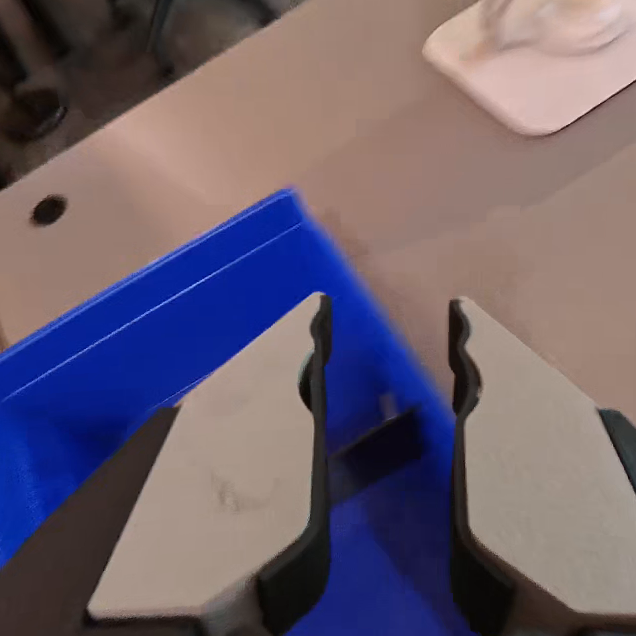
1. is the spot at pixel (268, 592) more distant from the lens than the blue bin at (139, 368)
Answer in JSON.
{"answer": false}
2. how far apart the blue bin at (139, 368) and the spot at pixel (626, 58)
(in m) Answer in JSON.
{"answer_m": 0.435}
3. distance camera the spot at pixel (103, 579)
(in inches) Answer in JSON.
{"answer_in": 2.7}
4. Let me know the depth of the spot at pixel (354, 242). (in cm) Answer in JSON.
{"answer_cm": 41.4}
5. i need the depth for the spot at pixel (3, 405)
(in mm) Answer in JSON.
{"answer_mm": 335}
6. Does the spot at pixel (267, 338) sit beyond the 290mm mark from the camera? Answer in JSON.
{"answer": false}
